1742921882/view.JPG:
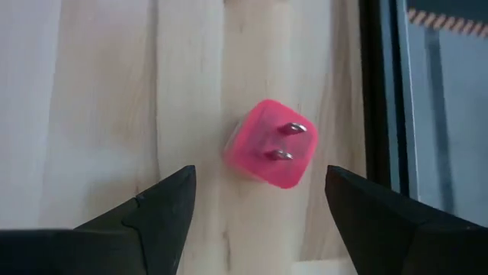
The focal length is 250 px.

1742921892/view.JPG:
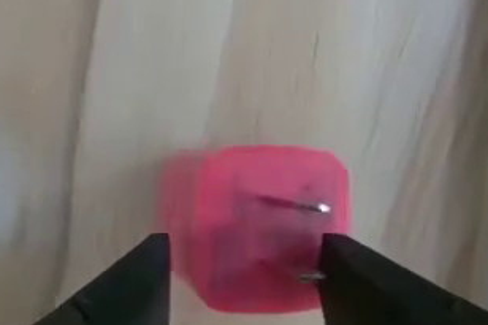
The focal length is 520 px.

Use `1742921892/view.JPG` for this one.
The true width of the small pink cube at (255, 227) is 34 mm.
